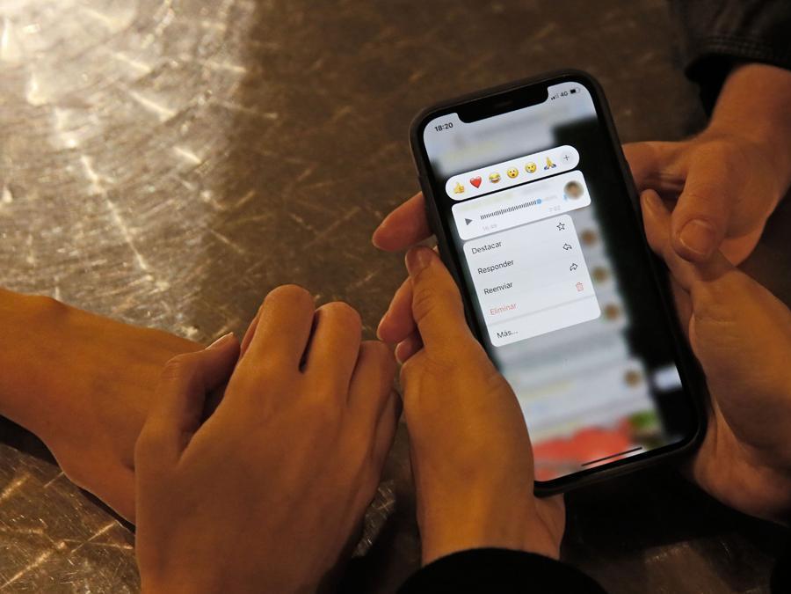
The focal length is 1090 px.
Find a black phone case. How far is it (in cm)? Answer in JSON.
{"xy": [654, 266], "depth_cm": 39.9}
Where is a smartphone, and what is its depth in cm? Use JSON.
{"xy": [559, 274], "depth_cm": 39.7}
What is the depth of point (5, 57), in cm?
49.1
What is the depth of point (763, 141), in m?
0.441
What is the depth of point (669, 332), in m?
0.397
